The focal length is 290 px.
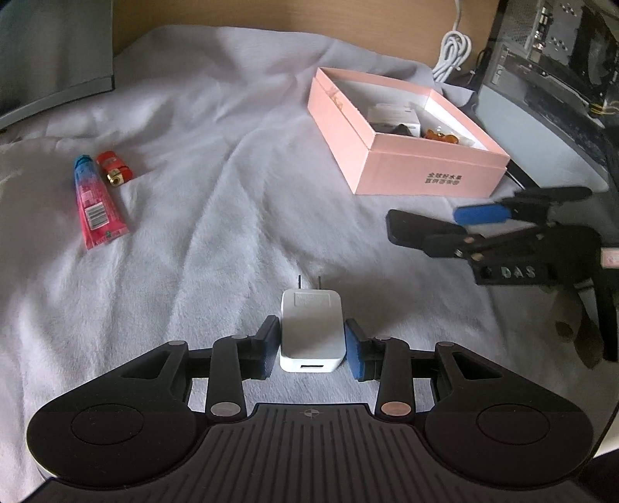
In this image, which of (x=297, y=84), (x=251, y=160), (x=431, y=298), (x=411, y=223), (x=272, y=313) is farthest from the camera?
(x=297, y=84)

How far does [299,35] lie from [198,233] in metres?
0.279

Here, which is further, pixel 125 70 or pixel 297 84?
pixel 297 84

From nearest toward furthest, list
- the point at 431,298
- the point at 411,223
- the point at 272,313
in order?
the point at 272,313
the point at 431,298
the point at 411,223

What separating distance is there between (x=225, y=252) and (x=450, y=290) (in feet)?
0.571

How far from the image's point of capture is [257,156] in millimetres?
278

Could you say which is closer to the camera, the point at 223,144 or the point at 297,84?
the point at 223,144

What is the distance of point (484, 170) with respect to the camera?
27.9 cm

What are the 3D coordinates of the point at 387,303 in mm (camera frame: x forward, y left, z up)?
(194, -53, -33)

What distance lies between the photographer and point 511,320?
19.7 centimetres

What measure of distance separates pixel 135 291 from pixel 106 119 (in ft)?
0.769

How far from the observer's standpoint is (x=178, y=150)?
0.270 metres

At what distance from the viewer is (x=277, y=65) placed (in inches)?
12.22

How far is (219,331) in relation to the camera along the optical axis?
6.37 inches

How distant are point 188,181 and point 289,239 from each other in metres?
0.111

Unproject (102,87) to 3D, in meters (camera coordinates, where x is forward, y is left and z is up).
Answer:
(0.196, 0.209, 0.169)

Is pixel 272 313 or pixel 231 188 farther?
pixel 231 188

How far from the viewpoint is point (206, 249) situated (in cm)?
20.0

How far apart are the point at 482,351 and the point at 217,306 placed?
18.7cm

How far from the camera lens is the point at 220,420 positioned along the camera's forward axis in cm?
5.7

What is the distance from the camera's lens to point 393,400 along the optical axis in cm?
6.5

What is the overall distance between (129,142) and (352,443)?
1.137 ft

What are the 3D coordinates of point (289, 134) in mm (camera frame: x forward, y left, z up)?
(321, 26, 143)
